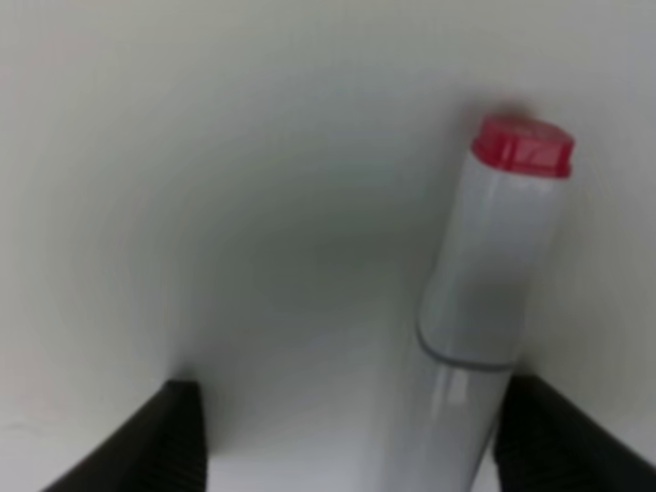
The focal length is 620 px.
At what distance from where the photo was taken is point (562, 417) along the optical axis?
0.325 feet

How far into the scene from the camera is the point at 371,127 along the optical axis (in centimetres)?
10.2

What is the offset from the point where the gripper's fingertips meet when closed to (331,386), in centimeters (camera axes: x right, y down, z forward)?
(-0.4, -0.3, -0.2)

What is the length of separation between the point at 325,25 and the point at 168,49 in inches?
0.97

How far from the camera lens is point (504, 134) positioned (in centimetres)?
9.3

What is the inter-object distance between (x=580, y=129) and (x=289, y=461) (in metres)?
0.085

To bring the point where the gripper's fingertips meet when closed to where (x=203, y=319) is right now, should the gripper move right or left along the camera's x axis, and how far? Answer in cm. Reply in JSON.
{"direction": "left", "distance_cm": 2.8}

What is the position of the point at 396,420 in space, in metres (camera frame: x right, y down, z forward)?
(0.012, 0.032, 0.119)

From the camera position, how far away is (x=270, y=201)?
0.107 m

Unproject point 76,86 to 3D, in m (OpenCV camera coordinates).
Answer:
(-0.041, -0.026, 0.100)

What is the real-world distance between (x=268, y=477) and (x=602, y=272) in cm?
7.8

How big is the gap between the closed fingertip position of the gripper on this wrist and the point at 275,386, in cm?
1.5

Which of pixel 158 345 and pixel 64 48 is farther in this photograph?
pixel 158 345

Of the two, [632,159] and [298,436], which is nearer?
[632,159]

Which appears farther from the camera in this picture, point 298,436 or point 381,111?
point 298,436

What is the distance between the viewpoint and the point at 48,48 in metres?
0.098

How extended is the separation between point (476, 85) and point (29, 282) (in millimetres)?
85

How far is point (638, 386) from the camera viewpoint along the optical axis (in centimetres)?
12.3

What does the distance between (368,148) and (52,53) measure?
2.04 inches

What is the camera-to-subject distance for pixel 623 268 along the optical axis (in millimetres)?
112

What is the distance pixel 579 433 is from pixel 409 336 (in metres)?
0.034

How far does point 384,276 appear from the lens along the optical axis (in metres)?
0.113

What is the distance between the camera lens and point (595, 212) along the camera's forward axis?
0.108 metres

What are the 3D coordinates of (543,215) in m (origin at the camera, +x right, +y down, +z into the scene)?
(0.033, -0.005, 0.097)
